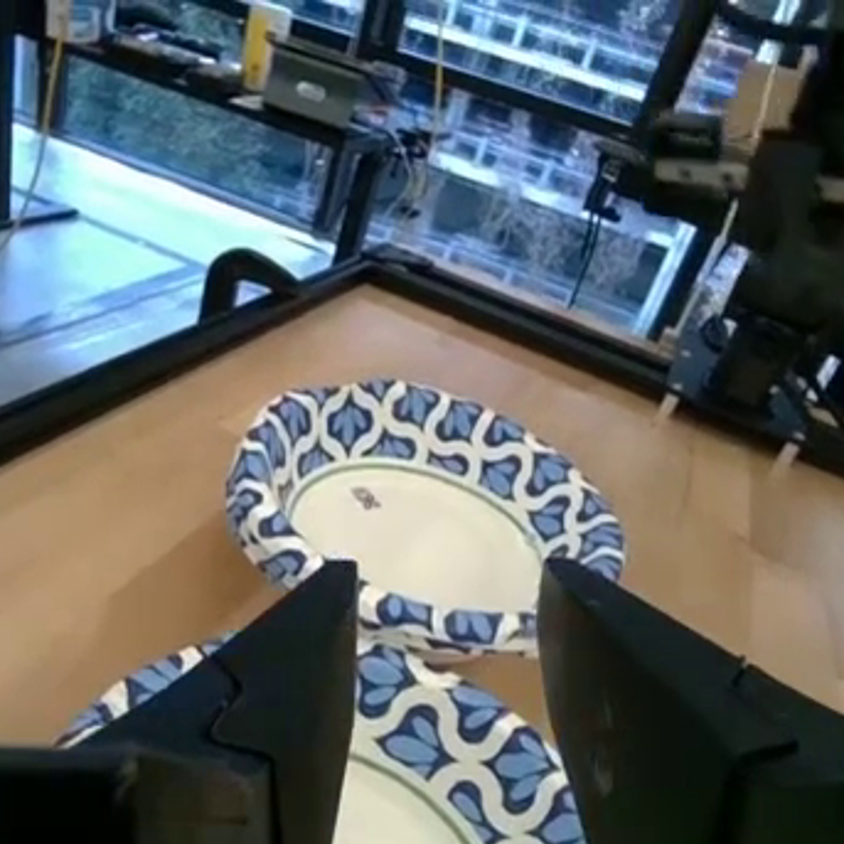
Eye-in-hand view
[request] State the distance between the gripper fingertips and the black frame rail near <70, 419>. Report lengths in mm.
[reply] Around 387 mm
